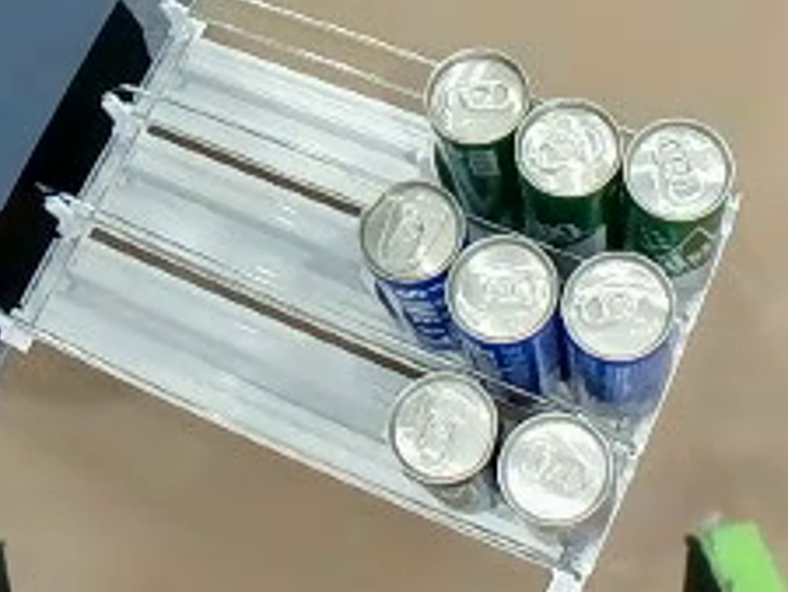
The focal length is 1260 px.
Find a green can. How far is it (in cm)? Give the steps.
Position in the image: (677, 155)
Edge pixels: (625, 199), (733, 199)
Span in pixels = 733 - 625 = 108 px
Actual span: about 5.2 cm
Depth = focal length * actual span / span in pixels = 1260 * 5.2 / 108 = 60.7 cm
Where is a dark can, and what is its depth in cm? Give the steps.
Position in the image: (411, 225)
Edge pixels: (366, 260), (450, 268)
Span in pixels = sqrt((450 - 366)^2 + (268 - 260)^2) = 84 px
Actual span: about 3.9 cm
Depth = focal length * actual span / span in pixels = 1260 * 3.9 / 84 = 58.5 cm
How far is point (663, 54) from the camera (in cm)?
75.5
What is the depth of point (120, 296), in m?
0.75
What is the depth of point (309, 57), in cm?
79.7
